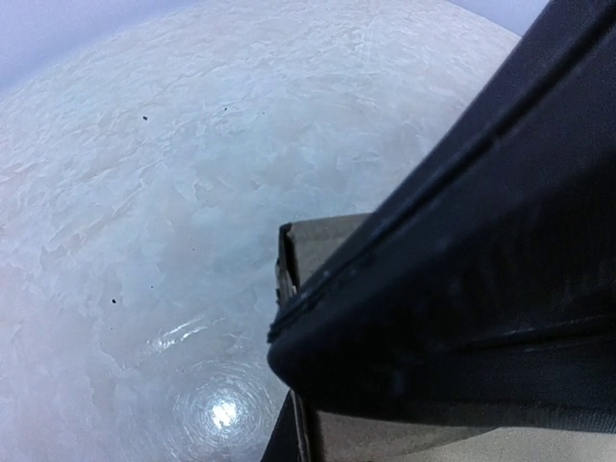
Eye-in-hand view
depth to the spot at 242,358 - 5.6in
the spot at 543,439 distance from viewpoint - 4.5in
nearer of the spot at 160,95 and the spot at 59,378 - The spot at 59,378
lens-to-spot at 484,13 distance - 19.0in
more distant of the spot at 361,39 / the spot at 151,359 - The spot at 361,39
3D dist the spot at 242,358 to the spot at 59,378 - 3.8in
